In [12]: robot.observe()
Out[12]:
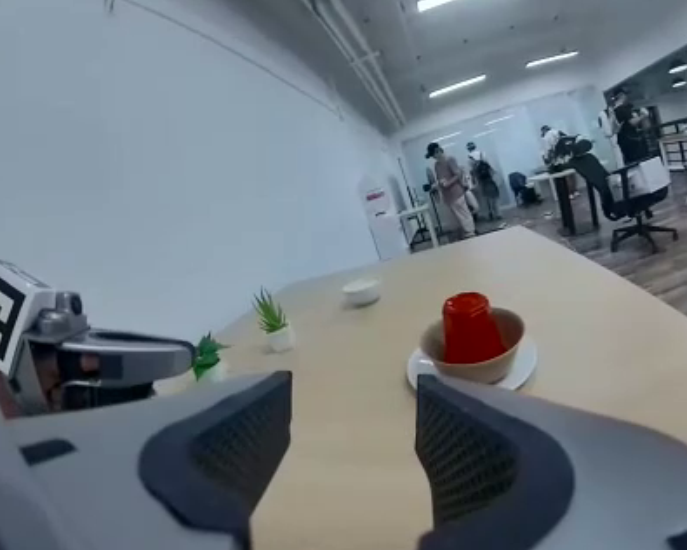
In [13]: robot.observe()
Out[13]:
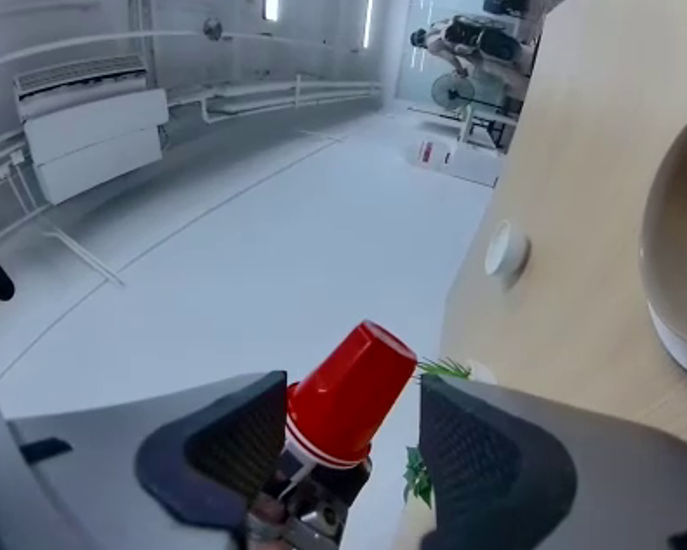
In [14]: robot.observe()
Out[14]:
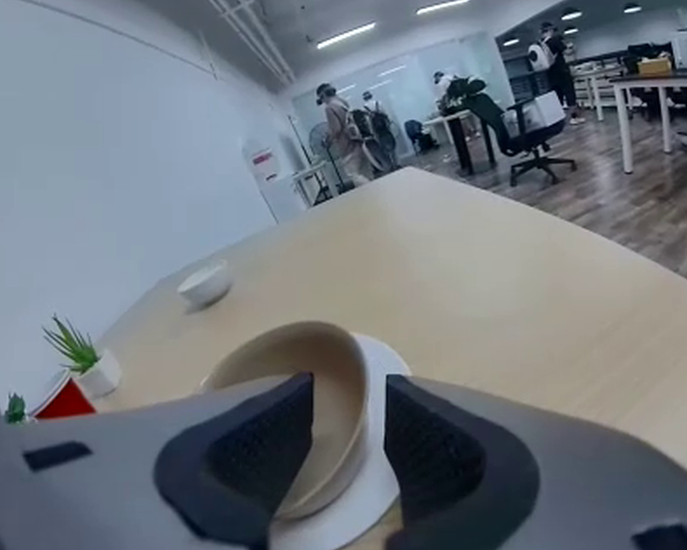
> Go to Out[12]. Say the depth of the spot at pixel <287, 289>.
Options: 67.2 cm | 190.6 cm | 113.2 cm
113.2 cm
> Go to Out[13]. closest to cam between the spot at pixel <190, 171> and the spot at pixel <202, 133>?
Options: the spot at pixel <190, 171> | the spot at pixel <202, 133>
the spot at pixel <190, 171>
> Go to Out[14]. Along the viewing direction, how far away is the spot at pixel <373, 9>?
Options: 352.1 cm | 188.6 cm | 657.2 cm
352.1 cm
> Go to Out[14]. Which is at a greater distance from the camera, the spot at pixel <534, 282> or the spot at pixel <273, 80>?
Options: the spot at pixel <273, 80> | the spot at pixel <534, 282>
the spot at pixel <273, 80>
